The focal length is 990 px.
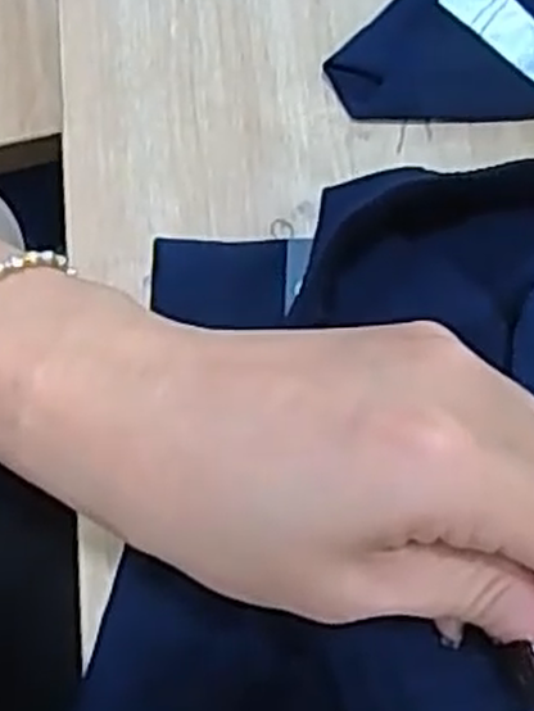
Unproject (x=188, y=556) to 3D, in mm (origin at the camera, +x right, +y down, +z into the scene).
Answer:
(-16, 42, 227)

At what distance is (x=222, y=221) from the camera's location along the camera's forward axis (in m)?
0.381

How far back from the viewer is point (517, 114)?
37.7 centimetres

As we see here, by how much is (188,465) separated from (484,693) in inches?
3.83

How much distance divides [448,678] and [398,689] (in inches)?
0.50

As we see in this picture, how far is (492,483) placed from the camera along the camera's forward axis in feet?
0.658

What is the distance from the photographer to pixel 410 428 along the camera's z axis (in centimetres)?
19.8

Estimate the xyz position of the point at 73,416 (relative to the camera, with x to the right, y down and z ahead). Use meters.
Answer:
(-0.041, 0.012, 0.228)

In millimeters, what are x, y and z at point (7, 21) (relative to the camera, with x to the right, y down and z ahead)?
(-119, -153, 455)

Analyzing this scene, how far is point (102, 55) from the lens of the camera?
0.404 m

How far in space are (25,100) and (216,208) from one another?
122 mm

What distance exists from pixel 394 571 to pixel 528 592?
31 millimetres

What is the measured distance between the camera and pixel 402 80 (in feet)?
1.248

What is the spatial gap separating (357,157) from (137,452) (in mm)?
200

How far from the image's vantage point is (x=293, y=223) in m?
0.378

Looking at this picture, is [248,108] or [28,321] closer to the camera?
[28,321]

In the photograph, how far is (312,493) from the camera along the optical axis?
0.677 feet

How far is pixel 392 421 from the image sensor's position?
200mm

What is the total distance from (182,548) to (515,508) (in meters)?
0.072
